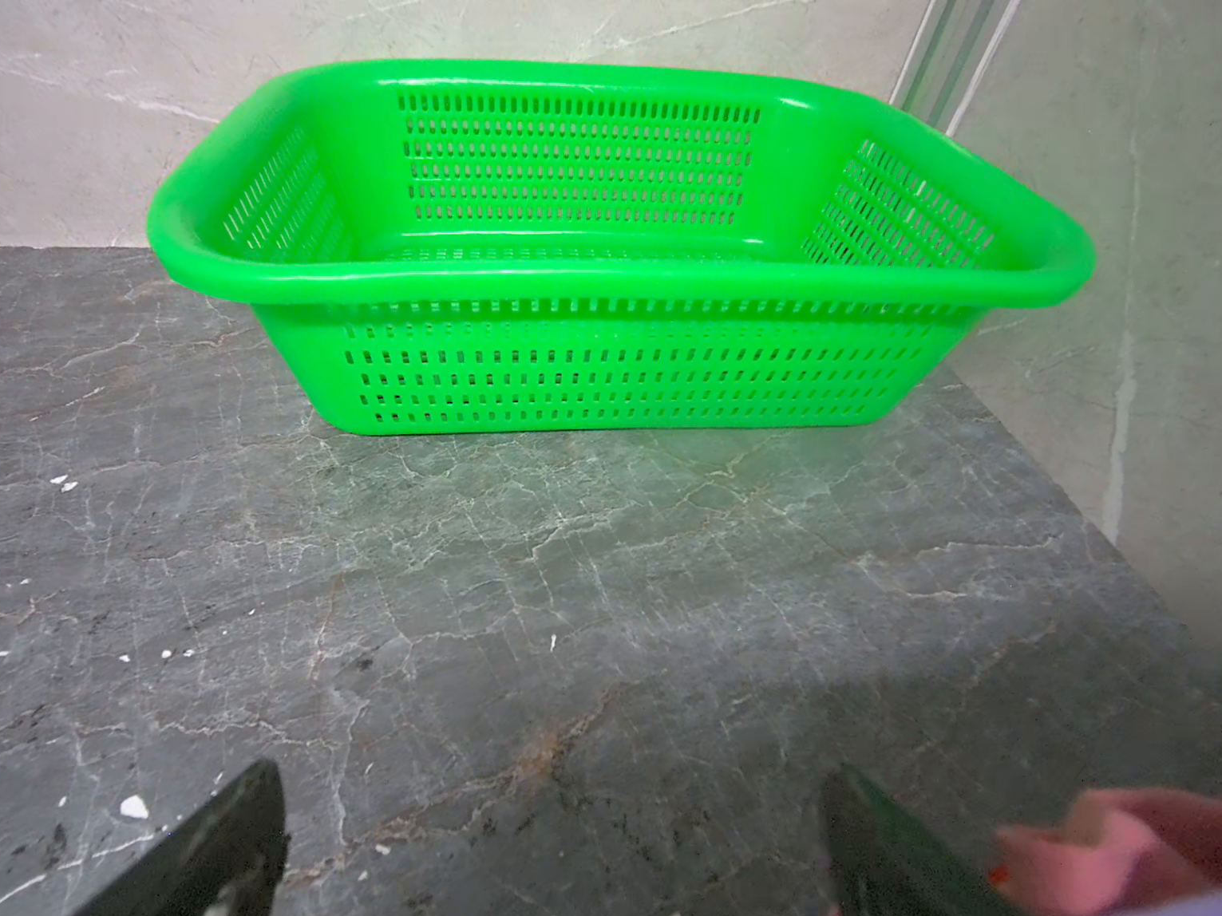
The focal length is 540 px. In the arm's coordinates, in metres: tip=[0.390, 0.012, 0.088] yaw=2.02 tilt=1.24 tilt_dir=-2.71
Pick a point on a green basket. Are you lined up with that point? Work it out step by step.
Green basket: pixel (341, 217)
Going straight down, the gripper lands at: (537, 881)
Gap right in the picture ≈ -0.132 m
Gap up in the picture ≈ 0.320 m
Picture right, in the arm's axes = (cos(yaw), sin(yaw)) = (cos(2.02), sin(2.02)) = (-0.434, 0.901)
Picture up, in the arm's axes = (-sin(yaw), cos(yaw)) = (-0.901, -0.434)
Move = gap right * picture right + gap up * picture up = -0.132 * (-0.434, 0.901) + 0.320 * (-0.901, -0.434) = (-0.231, -0.258) m
Target = tip + move = (0.390, 0.012) + (-0.231, -0.258) = (0.159, -0.246) m
Length of the move = sqrt((-0.231)^2 + (-0.258)^2) = 0.346 m
Lined up (within 0.02 m)? 0.346 >= 0.02, so no
